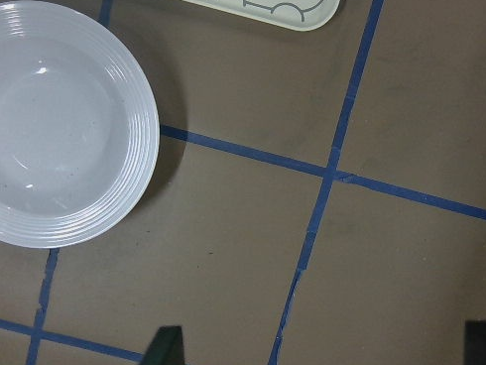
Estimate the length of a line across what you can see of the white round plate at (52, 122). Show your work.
Actual span ~ 22.0 cm
Opposite edges: (63, 7), (63, 246)
Span in the image = 246 - 7 = 239 px
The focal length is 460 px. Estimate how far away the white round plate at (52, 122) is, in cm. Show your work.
Distance from the camera = focal length * actual span / span in the image = 460 * 22.0 / 239 = 42.3 cm
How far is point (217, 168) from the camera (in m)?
0.453
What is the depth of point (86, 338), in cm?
47.5
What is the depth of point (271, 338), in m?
0.479
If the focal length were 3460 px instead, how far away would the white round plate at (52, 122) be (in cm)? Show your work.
Distance from the camera = focal length * actual span / span in the image = 3460 * 22.0 / 239 = 318.5 cm
